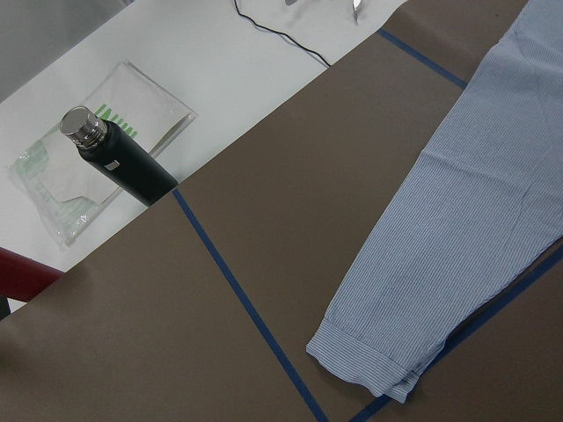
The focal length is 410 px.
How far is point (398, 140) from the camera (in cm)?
54.2
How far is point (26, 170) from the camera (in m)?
0.897
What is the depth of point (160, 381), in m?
0.499
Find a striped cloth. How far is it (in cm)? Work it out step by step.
Pixel: (473, 213)
Edges: (415, 165), (543, 251)
Size in the image = √((543 − 415)² + (251 − 165)²) = 154 px
Physical size ≈ 17.0 cm
Distance = focal length × physical size ÷ size in the image = 410 × 17.0 ÷ 154 = 45.3 cm
